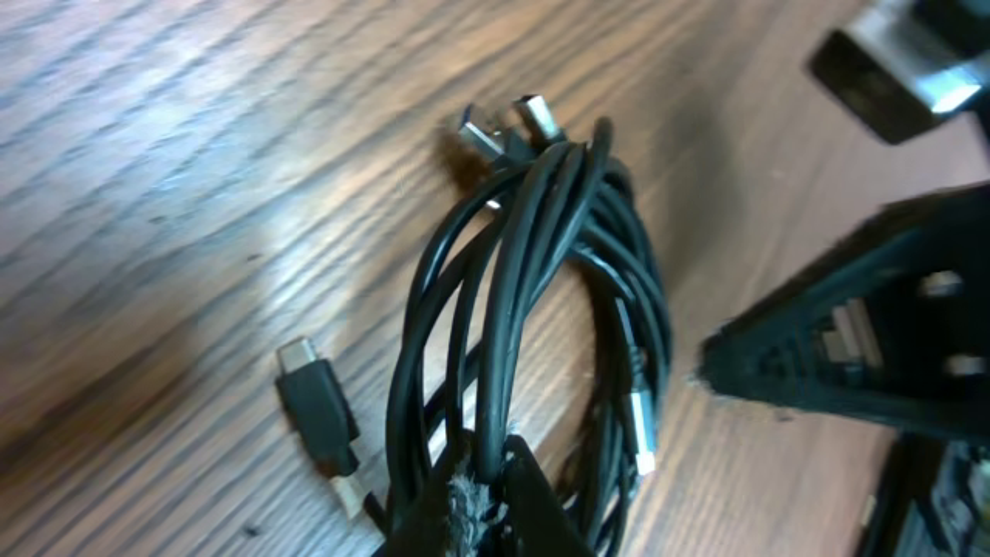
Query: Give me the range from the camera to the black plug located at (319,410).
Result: Depth: 12.3cm.
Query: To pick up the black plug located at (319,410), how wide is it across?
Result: I'd estimate 1.3cm.
